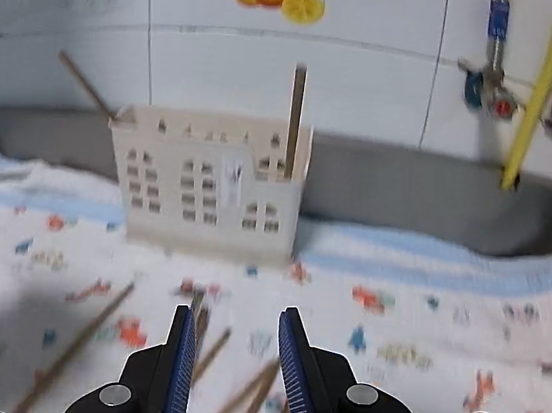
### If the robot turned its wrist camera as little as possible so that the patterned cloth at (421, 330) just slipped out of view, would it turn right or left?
left

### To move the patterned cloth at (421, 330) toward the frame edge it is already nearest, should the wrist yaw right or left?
left

